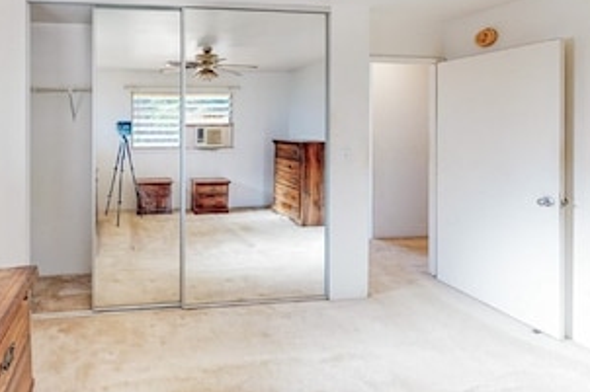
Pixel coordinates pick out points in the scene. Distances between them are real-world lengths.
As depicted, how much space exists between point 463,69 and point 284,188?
1.79 metres

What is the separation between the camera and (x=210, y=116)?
413cm

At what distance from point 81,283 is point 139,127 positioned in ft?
4.62

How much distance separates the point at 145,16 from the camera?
374 cm

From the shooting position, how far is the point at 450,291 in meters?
4.39

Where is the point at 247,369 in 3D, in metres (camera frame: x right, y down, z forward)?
(-0.26, 0.94, 2.97)

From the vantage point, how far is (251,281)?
14.0 ft

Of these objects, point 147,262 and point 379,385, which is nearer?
point 379,385

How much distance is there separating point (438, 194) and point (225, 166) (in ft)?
6.23

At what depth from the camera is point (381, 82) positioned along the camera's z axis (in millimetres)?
5933

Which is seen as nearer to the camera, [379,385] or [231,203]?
[379,385]

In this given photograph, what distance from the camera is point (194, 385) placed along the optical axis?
2791mm

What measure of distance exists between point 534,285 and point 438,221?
1180mm

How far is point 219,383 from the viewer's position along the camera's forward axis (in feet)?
9.22

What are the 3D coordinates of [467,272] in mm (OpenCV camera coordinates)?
(1397, 593, 4278)

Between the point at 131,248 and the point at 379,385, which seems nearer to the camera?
the point at 379,385

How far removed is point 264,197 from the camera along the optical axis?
451cm

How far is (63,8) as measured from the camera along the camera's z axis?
3712 millimetres

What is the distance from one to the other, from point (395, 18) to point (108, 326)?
3313 millimetres

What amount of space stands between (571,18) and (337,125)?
1754 millimetres

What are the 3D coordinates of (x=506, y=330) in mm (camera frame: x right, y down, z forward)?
(1414, 878, 3579)
